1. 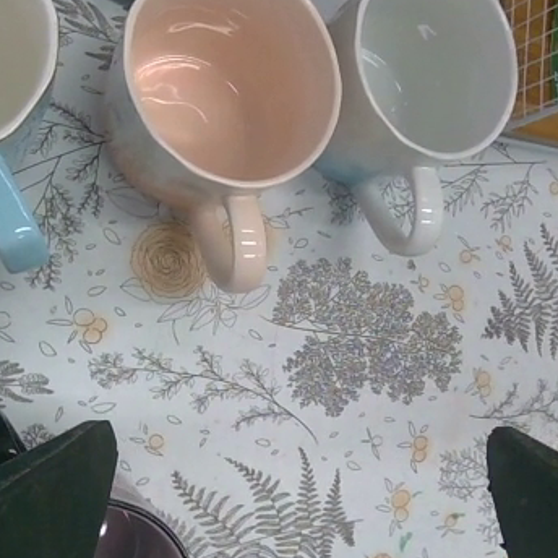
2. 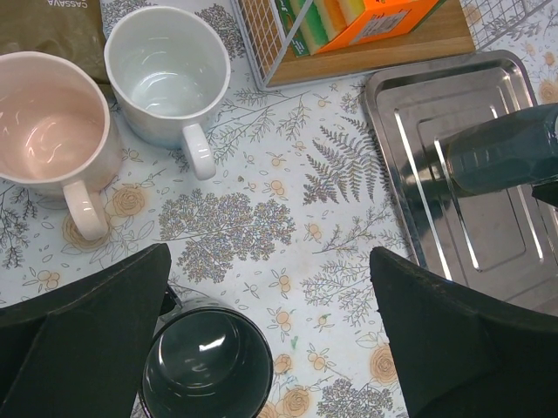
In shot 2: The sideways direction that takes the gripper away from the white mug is right.
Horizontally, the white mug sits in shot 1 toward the right.
